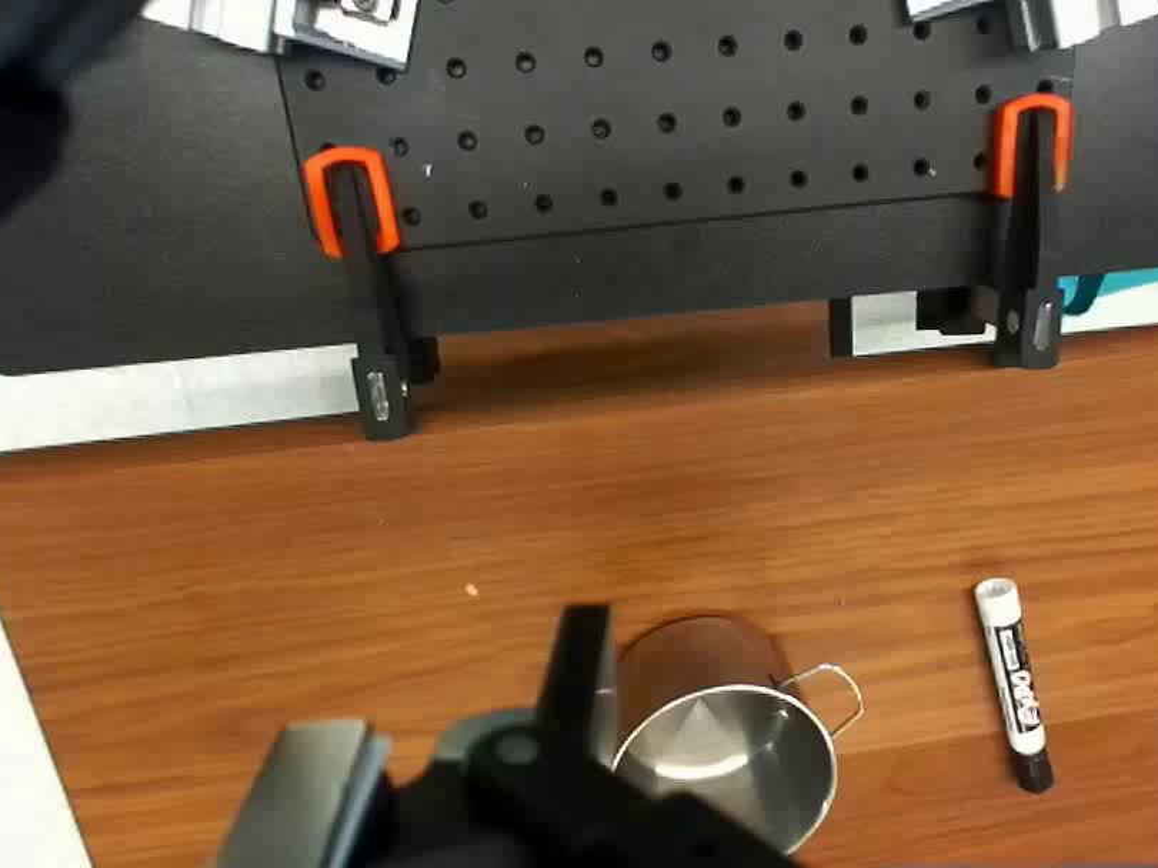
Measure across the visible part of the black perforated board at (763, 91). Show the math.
True span ≈ 30.1 cm
Endpoints: (295, 136), (1071, 62)
Span in pixels = √((1071 − 295)² + (136 − 62)²) = 780 px
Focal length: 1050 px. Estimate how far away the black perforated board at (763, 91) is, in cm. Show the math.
Depth = focal length × true span ÷ span in pixels = 1050 × 30.1 ÷ 780 = 40.5 cm
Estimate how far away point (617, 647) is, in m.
0.480
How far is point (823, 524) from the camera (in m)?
0.472
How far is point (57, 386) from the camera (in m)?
1.184
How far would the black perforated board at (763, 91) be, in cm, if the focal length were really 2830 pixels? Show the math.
Depth = focal length × true span ÷ span in pixels = 2830 × 30.1 ÷ 780 = 109.2 cm
